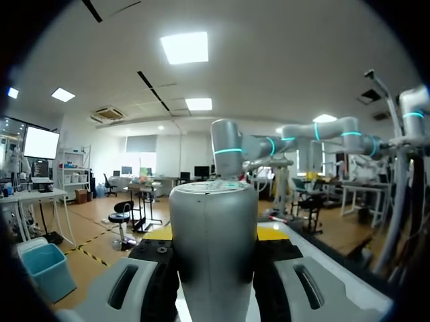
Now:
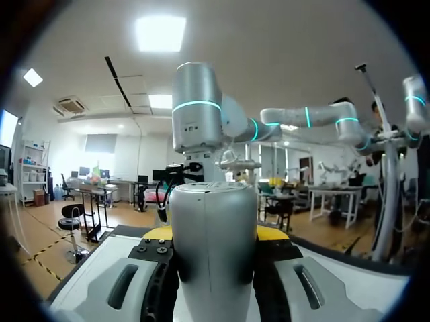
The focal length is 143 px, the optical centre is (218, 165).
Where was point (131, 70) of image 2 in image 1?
[165, 80]
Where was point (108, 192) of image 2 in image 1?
[155, 189]
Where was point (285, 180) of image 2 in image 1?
[322, 174]
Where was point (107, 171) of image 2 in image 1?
[149, 169]
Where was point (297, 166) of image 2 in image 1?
[333, 160]
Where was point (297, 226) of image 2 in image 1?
[326, 221]
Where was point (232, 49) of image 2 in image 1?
[256, 54]
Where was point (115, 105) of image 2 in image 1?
[153, 110]
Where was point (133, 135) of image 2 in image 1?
[173, 135]
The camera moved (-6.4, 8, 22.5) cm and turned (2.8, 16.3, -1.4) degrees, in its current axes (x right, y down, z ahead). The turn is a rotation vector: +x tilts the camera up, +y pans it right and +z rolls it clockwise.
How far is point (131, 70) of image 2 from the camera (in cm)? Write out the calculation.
In image 1: (165, 80)
Lens distortion: too large to triangulate
Depth by eye ≈ 160.3 cm
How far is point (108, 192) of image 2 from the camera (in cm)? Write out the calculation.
In image 1: (155, 189)
Lens distortion: too large to triangulate
Depth by eye ≈ 153.2 cm
